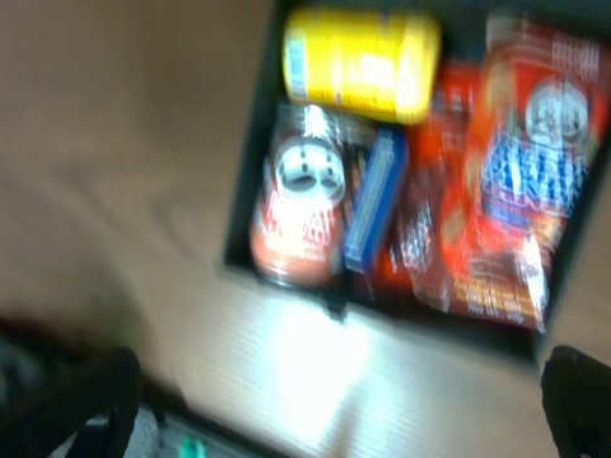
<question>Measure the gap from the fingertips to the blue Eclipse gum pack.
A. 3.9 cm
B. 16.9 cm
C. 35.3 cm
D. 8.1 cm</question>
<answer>B.</answer>
